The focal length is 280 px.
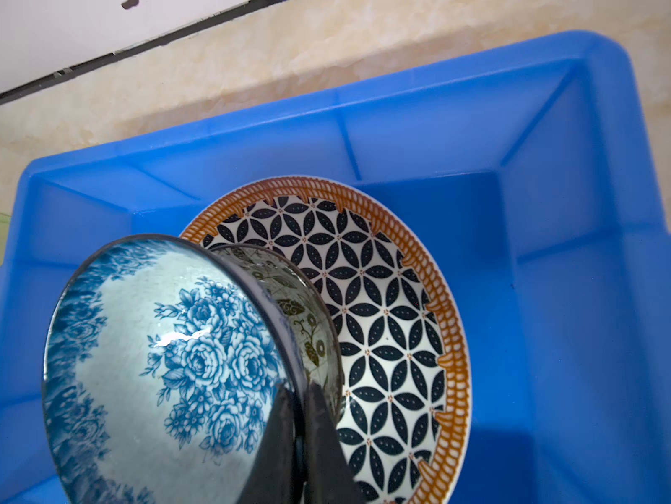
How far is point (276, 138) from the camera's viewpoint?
15.6 centimetres

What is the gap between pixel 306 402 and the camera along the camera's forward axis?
3.37 inches

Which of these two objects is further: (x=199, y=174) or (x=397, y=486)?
(x=199, y=174)

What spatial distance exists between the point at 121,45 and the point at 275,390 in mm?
473

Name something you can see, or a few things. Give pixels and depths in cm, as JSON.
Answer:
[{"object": "blue floral bowl", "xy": [169, 371], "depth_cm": 14.0}, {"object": "blue plastic bin", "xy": [561, 305], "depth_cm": 14.6}]

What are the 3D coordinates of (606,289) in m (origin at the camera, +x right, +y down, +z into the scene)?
(0.097, 0.012, 0.117)

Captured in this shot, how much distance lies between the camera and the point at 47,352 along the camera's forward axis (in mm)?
104

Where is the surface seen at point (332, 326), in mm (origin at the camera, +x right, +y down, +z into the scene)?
(-3, 40, 165)

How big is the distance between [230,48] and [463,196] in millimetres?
272

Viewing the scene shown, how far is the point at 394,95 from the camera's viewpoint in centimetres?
13.1

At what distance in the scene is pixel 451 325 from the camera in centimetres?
14.5

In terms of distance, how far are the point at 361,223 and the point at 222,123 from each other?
97 mm

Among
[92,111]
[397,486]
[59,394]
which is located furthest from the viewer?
[92,111]

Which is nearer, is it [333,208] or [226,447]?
[226,447]

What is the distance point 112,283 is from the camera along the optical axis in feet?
0.362

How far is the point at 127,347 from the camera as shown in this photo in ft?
0.424

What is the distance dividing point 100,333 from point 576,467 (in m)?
0.221

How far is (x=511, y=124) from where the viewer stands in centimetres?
15.9
